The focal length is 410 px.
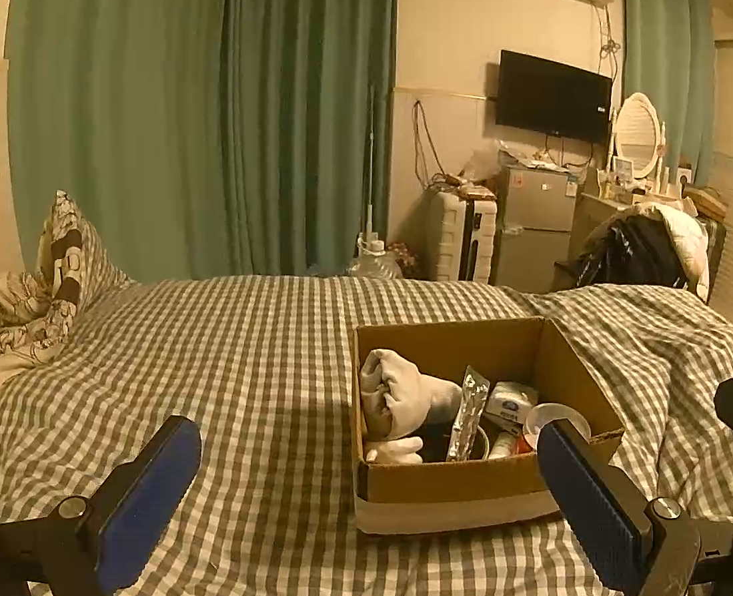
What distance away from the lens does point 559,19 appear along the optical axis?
180.3cm

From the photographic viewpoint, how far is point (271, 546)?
30.1 centimetres

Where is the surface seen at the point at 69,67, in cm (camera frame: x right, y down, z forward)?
(-76.9, -60.0, 72.7)

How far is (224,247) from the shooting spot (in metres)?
2.266

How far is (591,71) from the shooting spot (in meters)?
1.906

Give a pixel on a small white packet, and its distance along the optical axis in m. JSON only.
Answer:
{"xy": [508, 399], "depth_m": 0.387}

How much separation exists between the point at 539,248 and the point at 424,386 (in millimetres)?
1821

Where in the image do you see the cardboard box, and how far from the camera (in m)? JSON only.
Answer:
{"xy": [451, 484], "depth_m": 0.264}

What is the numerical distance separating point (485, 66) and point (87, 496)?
2.393m

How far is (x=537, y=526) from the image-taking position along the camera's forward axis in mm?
305

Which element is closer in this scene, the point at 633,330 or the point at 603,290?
the point at 633,330

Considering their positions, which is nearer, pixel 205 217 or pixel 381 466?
pixel 381 466

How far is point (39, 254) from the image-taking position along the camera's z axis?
20.49 inches

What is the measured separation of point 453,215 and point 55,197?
1.615 metres

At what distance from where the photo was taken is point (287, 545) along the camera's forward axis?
304 millimetres

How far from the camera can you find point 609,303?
0.681 meters

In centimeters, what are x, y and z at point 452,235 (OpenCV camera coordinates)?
(40.1, -29.0, 187.8)

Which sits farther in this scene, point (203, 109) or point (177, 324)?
point (203, 109)

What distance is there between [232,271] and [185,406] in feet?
6.649
